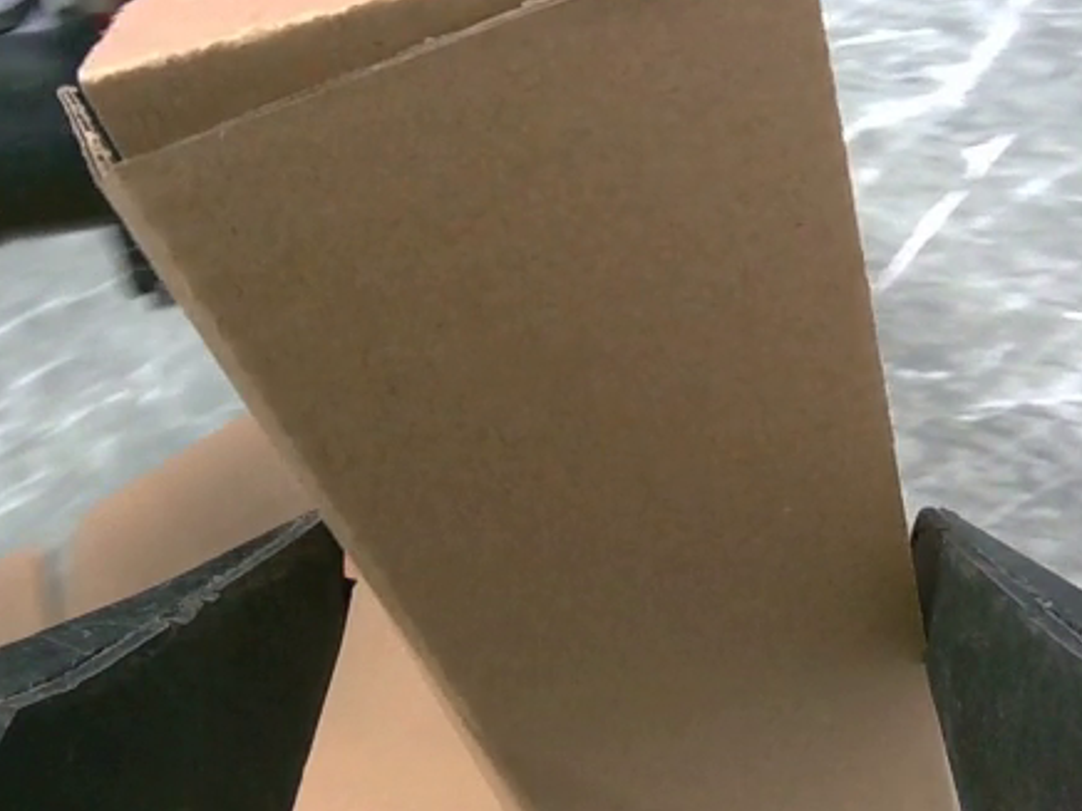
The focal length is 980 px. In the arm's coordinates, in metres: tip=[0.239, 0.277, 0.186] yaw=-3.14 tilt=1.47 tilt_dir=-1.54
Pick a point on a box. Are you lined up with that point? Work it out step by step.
Box: pixel (460, 127)
Where the gripper would land if it went straight down: (624, 534)
Error right in the picture ≈ 0.007 m (as if seen from straight overhead; perspective puts the point's pixel left of the landing spot)
Error up in the picture ≈ 0.001 m
Picture right, in the arm's axes = (cos(yaw), sin(yaw)) = (cos(-3.14), sin(-3.14)) = (-1.000, -0.002)
Picture up, in the arm's axes = (-sin(yaw), cos(yaw)) = (0.002, -1.000)
Move = error right · picture right + error up · picture up = 0.007 · (-1.000, -0.002) + 0.001 · (0.002, -1.000) = (-0.007, -0.001) m
Goal = tip + move = (0.239, 0.277) + (-0.007, -0.001) = (0.232, 0.276) m
Distance to move = √((-0.007)² + (-0.001)²) = 0.007 m
Lined up (within 0.02 m)? 0.007 < 0.02, so yes
